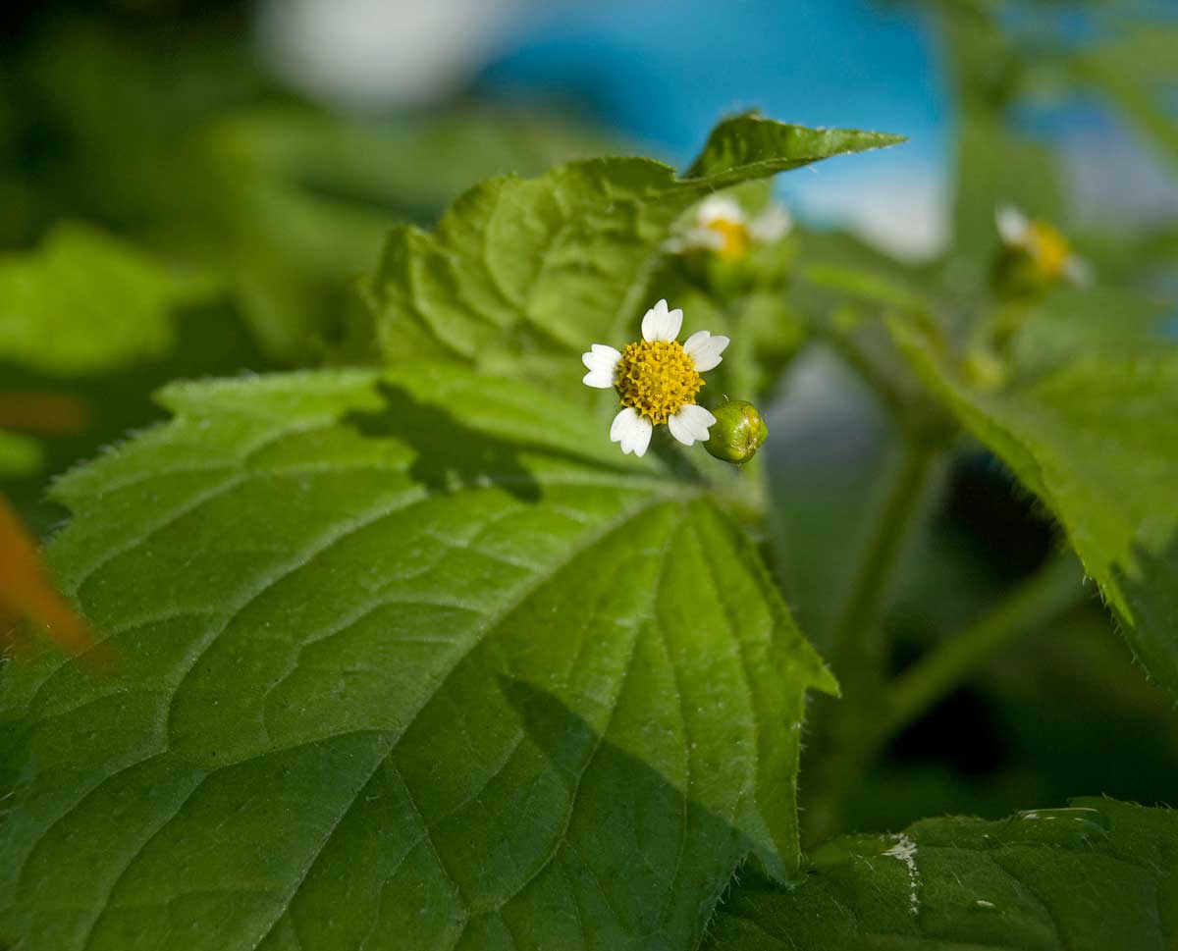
Prompt: Is the green stem at (861, 650) farther from the camera than the surface at (491, 257), or is it the other way around?
Response: The green stem at (861, 650).

Prompt: Can you estimate how far the yellow disc floret at (656, 379) is from the surface at (1041, 268)?
Response: 3.5 cm.

Prompt: Give the 3D distance separating the small daisy-like flower at (656, 380) and the leaf underside at (563, 252).
Response: 1.0 cm.

Prompt: Is the small daisy-like flower at (656, 380) nearer the camera than the surface at (1041, 268), or is it the reverse?
Response: The small daisy-like flower at (656, 380).

Prompt: Could you estimate how far the yellow disc floret at (656, 379) is from the camera?
Response: 7.6 cm.

